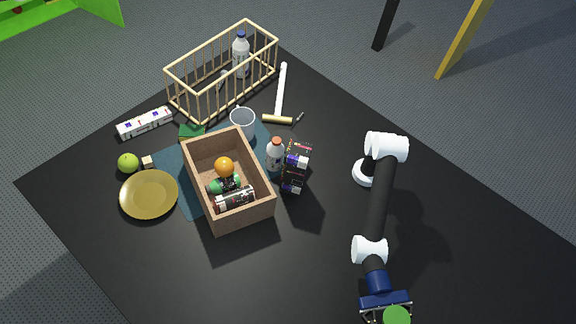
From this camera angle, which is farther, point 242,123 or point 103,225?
point 242,123

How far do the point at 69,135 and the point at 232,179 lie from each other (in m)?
1.308

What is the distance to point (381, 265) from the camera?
3.664ft

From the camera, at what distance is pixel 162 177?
1345mm

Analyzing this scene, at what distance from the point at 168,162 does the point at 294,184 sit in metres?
0.440

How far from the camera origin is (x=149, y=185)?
1333mm

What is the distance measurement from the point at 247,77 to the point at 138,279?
0.879 m

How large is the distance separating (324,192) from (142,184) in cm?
60.1

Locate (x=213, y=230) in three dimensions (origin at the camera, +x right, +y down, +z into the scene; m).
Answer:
(-0.221, 0.202, 1.225)

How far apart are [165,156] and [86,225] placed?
12.96 inches

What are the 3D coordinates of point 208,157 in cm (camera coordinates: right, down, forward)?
(-27.3, -1.5, 142.1)

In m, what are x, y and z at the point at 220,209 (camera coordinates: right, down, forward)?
(-0.208, 0.145, 1.273)

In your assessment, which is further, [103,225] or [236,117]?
[236,117]

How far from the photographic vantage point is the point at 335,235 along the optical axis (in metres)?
1.312

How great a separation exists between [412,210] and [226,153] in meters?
0.658

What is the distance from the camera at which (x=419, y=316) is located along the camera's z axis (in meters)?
1.198

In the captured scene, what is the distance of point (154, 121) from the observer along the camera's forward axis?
1.451 m

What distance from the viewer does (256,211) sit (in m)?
1.243

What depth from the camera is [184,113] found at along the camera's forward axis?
1.510 metres

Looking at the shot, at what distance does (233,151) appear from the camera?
144.7cm
